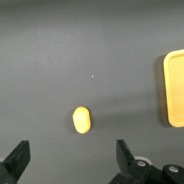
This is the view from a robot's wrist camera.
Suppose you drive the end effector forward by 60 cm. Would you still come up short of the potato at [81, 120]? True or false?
false
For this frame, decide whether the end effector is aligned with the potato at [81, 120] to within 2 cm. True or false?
false
